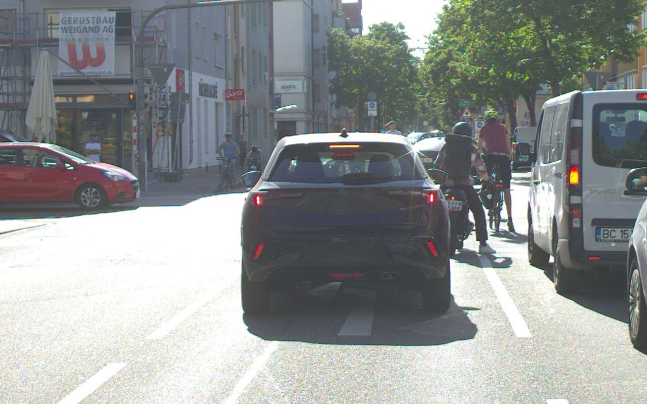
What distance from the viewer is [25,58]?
56.8 m

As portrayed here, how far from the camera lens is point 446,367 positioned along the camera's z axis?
1115 cm

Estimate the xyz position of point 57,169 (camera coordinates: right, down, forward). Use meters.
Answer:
(-5.71, -0.70, 36.58)

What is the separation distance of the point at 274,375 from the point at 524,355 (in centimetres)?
189

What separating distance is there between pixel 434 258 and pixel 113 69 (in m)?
41.3

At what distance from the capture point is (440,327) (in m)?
13.3

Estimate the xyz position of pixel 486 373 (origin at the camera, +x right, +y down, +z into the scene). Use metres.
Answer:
(1.04, 1.09, 10.83)

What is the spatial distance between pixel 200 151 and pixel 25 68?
7490mm

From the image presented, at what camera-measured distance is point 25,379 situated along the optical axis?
35.6ft

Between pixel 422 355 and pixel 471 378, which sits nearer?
pixel 471 378

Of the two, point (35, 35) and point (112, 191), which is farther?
point (35, 35)

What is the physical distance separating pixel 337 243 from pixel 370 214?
1.19 ft

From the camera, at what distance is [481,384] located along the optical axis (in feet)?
33.8

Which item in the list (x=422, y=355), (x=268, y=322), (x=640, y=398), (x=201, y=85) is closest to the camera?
(x=640, y=398)

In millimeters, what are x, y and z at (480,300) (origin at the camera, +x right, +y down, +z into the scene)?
(1426, 890, 15413)

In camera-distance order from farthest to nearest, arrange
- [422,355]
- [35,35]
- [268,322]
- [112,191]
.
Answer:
[35,35]
[112,191]
[268,322]
[422,355]

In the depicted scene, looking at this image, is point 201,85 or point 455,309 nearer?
point 455,309

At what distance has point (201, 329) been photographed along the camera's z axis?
43.7 feet

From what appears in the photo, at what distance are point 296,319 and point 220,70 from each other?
5236 centimetres

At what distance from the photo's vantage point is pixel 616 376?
10.7 meters

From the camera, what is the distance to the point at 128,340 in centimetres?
1267

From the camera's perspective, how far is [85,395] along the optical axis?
10.1m

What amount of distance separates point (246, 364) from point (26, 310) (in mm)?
4372
